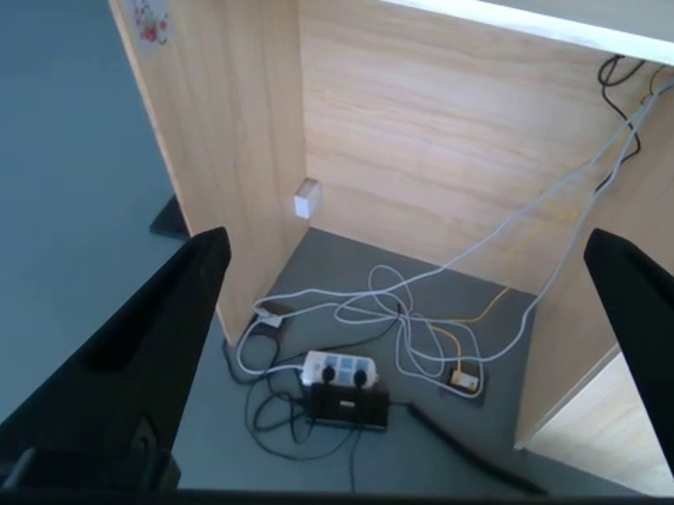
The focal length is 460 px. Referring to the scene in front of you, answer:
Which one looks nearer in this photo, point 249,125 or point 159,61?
point 159,61

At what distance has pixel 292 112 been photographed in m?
1.071

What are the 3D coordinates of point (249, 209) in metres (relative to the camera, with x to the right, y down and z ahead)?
(-0.186, -0.092, 1.028)

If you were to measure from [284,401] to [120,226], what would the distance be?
2.377 feet

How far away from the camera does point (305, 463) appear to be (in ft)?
3.326

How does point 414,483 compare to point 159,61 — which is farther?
point 414,483

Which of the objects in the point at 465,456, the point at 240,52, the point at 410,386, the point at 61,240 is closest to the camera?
the point at 240,52

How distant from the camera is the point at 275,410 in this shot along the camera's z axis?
108.5cm

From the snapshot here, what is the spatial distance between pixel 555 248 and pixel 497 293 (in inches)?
8.39

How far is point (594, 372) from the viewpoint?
723 millimetres

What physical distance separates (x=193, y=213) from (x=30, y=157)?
3.488ft

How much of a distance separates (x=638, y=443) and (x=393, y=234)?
75.5cm

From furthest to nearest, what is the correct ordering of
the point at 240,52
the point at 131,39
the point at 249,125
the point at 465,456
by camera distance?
the point at 465,456 → the point at 249,125 → the point at 240,52 → the point at 131,39

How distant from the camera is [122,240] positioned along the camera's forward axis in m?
1.372

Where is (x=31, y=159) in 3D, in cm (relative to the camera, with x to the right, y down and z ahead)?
(-97.0, -29.8, 158.3)

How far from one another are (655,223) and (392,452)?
70.6 centimetres

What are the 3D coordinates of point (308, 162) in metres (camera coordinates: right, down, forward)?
(-0.072, -0.236, 1.235)

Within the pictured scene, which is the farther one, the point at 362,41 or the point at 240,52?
the point at 362,41

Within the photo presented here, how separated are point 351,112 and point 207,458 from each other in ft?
2.706

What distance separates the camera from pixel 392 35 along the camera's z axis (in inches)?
36.15

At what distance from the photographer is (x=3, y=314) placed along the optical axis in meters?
1.224

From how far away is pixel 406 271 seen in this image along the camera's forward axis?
51.78 inches

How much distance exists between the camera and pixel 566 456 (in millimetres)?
960
